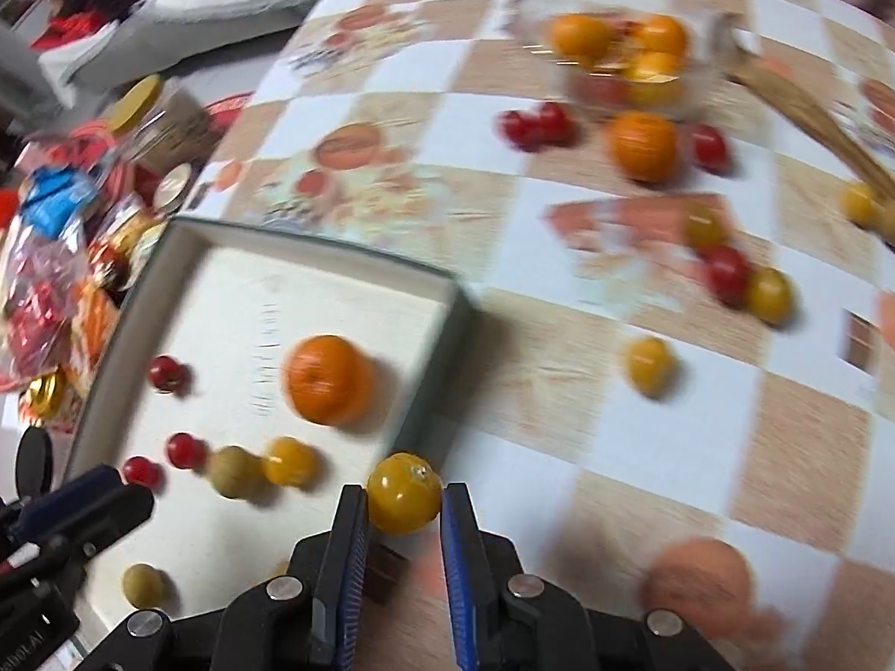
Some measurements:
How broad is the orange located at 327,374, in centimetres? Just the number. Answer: 3.8
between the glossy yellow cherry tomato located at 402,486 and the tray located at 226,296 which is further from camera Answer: tray
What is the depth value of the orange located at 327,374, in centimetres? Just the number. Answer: 18.6
